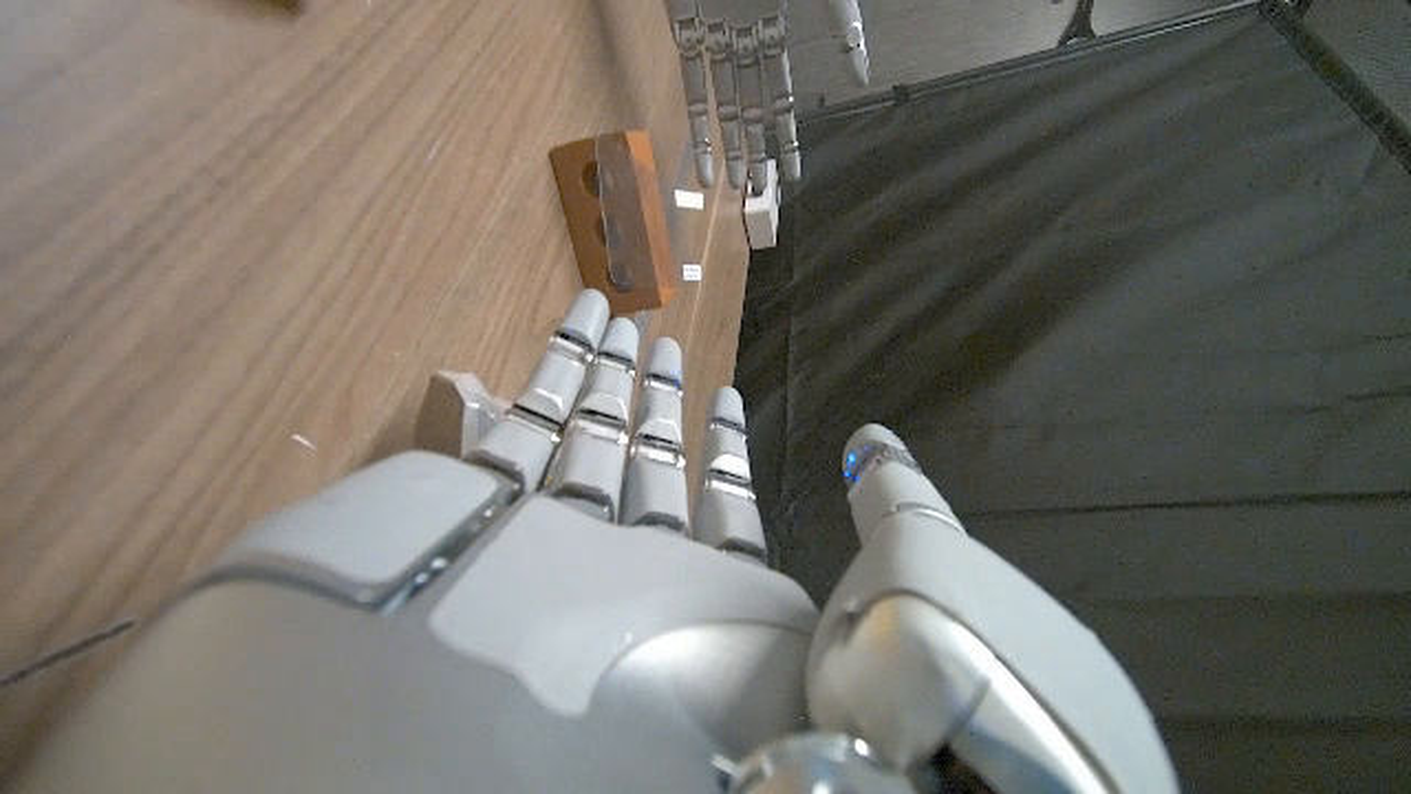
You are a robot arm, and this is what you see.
true width of the block @ (x=614, y=217) = 6.3 centimetres
camera-to-block @ (x=614, y=217) distance = 30.9 centimetres
